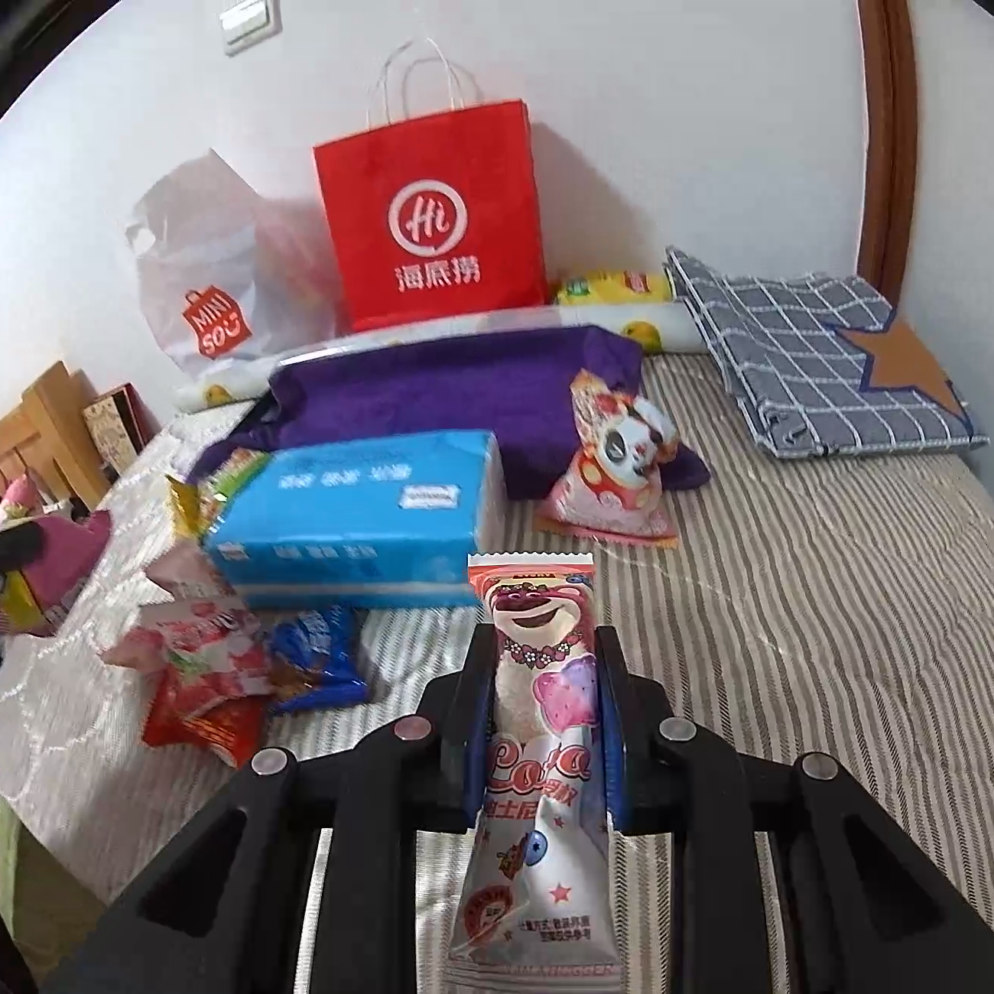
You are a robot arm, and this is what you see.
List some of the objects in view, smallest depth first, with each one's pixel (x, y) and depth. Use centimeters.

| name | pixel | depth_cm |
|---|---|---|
| red snack packet | [232, 729] | 16.8 |
| blue snack packet | [314, 667] | 19.4 |
| blue cardboard box | [388, 521] | 20.2 |
| panda candy bag | [611, 488] | 22.8 |
| yellow snack packet | [183, 498] | 24.3 |
| folded gray plaid cloth | [814, 365] | 35.3 |
| white plastic bag | [226, 278] | 38.5 |
| purple cloth | [513, 385] | 39.8 |
| red paper bag | [436, 215] | 39.8 |

